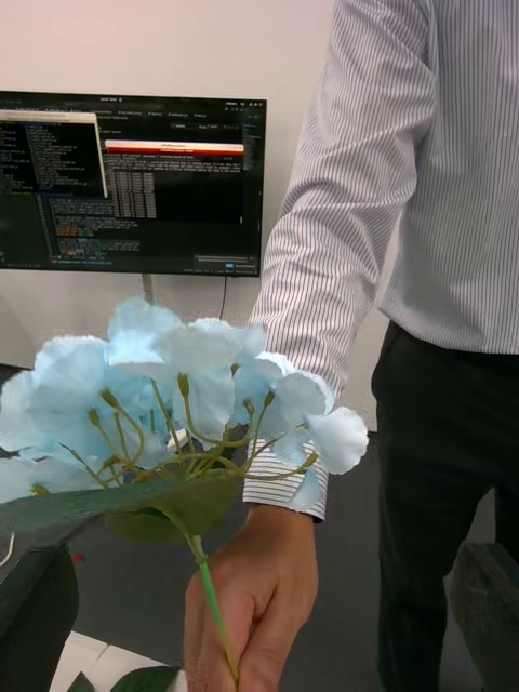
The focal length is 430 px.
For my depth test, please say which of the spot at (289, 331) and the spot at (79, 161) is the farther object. The spot at (79, 161).
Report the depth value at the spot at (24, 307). 2.35 metres.
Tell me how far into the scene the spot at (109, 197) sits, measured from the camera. 1.58 metres.
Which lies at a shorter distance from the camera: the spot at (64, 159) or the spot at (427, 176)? The spot at (427, 176).
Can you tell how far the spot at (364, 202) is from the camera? 0.36 metres.
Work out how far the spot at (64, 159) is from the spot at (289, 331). 1.54 metres.
